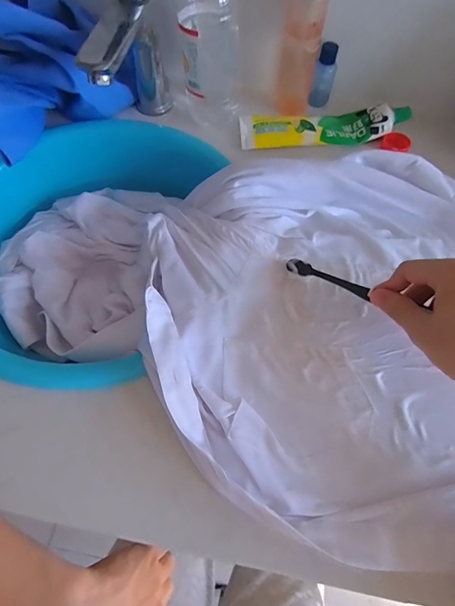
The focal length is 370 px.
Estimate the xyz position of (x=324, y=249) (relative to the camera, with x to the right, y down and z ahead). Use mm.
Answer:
(101, -56, 381)

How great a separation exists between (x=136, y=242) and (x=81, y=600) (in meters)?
0.323

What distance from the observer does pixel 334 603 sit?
2.883 ft

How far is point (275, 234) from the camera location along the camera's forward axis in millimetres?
382

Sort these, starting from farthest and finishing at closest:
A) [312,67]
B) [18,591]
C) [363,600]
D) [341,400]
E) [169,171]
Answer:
1. [363,600]
2. [169,171]
3. [312,67]
4. [341,400]
5. [18,591]

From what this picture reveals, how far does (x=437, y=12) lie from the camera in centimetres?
43.3

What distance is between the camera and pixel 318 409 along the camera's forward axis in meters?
0.308

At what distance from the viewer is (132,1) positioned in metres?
0.374

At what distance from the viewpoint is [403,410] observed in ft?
1.014

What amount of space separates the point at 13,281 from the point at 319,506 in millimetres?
366

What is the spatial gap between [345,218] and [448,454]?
0.240 metres

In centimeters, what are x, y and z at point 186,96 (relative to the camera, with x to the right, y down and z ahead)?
(-5.5, -27.4, 48.6)

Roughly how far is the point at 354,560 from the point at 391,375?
14.5 centimetres

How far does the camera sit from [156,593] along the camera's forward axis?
0.310 metres

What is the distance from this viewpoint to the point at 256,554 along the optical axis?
0.864 ft

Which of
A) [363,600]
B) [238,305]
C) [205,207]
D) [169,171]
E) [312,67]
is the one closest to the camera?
[238,305]

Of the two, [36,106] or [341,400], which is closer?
[341,400]

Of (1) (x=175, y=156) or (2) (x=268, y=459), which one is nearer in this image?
(2) (x=268, y=459)

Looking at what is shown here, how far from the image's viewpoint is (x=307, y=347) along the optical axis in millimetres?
334

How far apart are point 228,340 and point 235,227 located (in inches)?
4.55

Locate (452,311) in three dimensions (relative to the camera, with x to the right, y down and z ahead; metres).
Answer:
(0.157, 0.006, 0.256)

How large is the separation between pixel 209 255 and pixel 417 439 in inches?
9.47

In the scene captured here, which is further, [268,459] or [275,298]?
[275,298]
